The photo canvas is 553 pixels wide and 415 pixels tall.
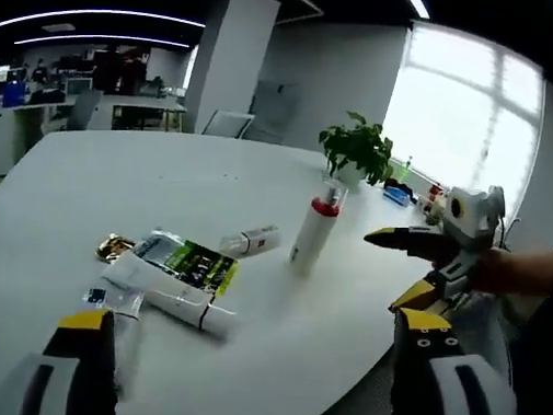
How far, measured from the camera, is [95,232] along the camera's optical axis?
30.0 centimetres

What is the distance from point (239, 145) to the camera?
1161 mm

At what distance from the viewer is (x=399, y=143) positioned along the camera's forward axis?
224.4cm

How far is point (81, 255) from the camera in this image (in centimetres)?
24.8

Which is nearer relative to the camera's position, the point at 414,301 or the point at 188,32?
the point at 414,301

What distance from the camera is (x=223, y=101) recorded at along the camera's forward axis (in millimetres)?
2744

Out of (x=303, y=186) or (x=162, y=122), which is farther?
(x=162, y=122)

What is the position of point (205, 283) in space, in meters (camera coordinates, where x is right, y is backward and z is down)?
(-0.098, -0.301, 0.106)

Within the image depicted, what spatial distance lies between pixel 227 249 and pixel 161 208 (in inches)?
7.13

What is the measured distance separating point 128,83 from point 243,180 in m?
3.670

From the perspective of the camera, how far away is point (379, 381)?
22.9cm

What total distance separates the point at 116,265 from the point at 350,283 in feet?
1.313

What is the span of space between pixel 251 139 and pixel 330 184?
152.05 inches

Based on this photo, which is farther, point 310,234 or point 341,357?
point 310,234

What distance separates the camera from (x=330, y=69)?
8.884ft

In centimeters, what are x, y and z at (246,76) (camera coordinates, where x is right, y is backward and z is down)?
(-36.1, -272.1, -176.1)

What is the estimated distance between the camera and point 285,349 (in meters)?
0.247

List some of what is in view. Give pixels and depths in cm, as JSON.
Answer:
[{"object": "small white tube", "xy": [251, 241], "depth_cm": 39.2}, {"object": "green packet", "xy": [186, 258], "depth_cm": 33.0}, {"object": "white table", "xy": [119, 183], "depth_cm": 46.3}, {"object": "potted plant", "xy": [358, 150], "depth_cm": 95.6}, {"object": "white pump bottle", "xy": [314, 230], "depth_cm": 35.0}, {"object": "long white tube", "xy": [174, 291], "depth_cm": 24.3}]
